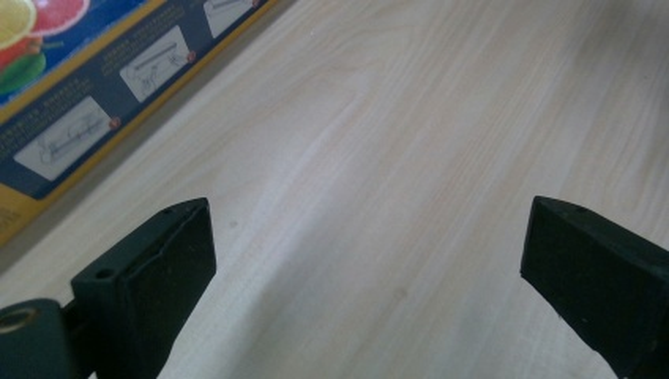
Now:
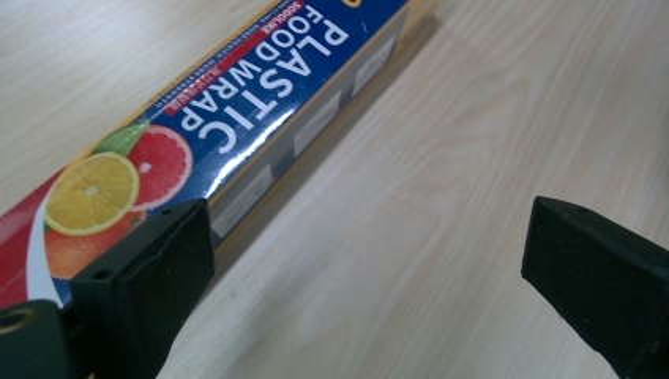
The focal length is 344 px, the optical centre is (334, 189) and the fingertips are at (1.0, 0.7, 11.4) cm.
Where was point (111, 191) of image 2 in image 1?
[7, 20]
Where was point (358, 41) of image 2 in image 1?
out of view
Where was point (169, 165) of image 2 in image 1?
[67, 1]
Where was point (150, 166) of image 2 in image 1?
[47, 2]
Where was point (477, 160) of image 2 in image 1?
[395, 45]
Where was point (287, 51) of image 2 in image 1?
out of view
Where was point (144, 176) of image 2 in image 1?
[41, 10]
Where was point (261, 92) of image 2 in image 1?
out of view
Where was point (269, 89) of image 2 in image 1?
out of view
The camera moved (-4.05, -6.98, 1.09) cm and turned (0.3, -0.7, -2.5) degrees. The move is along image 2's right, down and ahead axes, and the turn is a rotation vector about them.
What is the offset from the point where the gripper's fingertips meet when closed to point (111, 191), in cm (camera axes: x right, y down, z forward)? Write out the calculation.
Match in image 1: (7, 20)
Lens distortion: small
Without the rotation = (7, 20) rotated by (-0.3, 0.7, 2.5) degrees = (23, 10)
Parallax in y = 10 - 191 = -181 px
Pixels from centre = 10 - 189 = -179 px
Depth = (focal length * move down - pixels from centre * move ahead) / parallax = (344 * (-6.98) - (-179) * 1.09) / (-181) = (-2401.12 - (-195.11)) / (-181) = -2206.01 / (-181) = 12.2 cm
Right of the camera = (x - centre x) * depth / focal length = (111 - 334) * 12.2 / 344 = -7.9 cm
Down from the camera = (y - centre y) * depth / focal length = (191 - 189) * 12.2 / 344 = 0.1 cm
From the fingertips = (right, down, depth) - fingertips = (-7.9, 0.1, 12.2) - (1.0, 0.7, 11.4) = (-8.9, -0.6, 0.8) cm
Between the fingers? no
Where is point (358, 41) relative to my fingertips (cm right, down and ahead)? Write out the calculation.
Match in image 1: out of view, so can't triangulate
Estimated depth ≈ 16.5 cm
Right of the camera = (x - centre x) * depth / focal length = (358 - 334) * 16.5 / 344 = 1.2 cm
Down from the camera = (y - centre y) * depth / focal length = (41 - 189) * 16.5 / 344 = -7.1 cm
From the fingertips = (right, down, depth) - fingertips = (1.2, -7.1, 16.5) - (1.0, 0.7, 11.4) = (0.2, -7.8, 5.1) cm
Between the fingers? no
